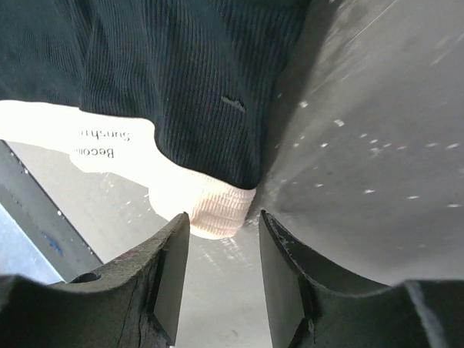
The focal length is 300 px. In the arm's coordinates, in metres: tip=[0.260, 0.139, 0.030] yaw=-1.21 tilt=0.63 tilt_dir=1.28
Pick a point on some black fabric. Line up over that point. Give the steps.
Black fabric: at (188, 61)
Going straight down, the gripper lands at: (228, 215)
Error right in the image ~ -0.020 m
Error up in the image ~ 0.073 m
Image right, in the arm's axes = (cos(yaw), sin(yaw)) = (cos(-1.21), sin(-1.21)) = (0.353, -0.936)
Image up, in the arm's axes = (-sin(yaw), cos(yaw)) = (0.936, 0.353)
Move = error right * image right + error up * image up = -0.020 * (0.353, -0.936) + 0.073 * (0.936, 0.353) = (0.061, 0.044) m
New position = tip + move = (0.260, 0.139) + (0.061, 0.044) = (0.321, 0.183) m
Distance to move = sqrt(0.061**2 + 0.044**2) = 0.075 m
Lined up before the move (within 0.02 m)? 0.075 >= 0.02, so no
